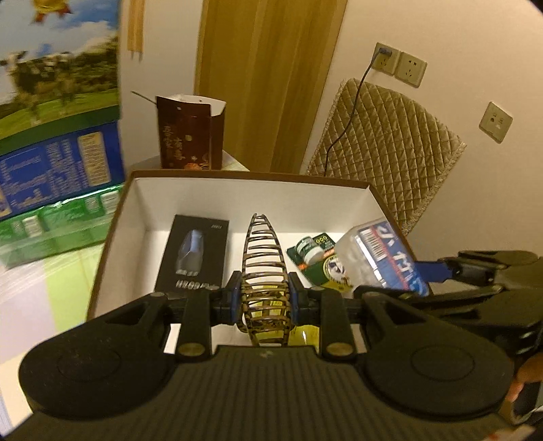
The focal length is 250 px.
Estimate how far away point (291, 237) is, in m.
0.405
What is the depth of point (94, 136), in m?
0.228
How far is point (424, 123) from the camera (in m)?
0.563
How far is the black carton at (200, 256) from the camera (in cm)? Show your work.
Physical span ≈ 7.5 cm
Edge pixels: (164, 252), (224, 259)
Span in the image = √((224 - 164)² + (259 - 252)²) = 60 px
Distance from the camera = focal length × physical span / span in the image = 250 × 7.5 / 60 = 31.2 cm
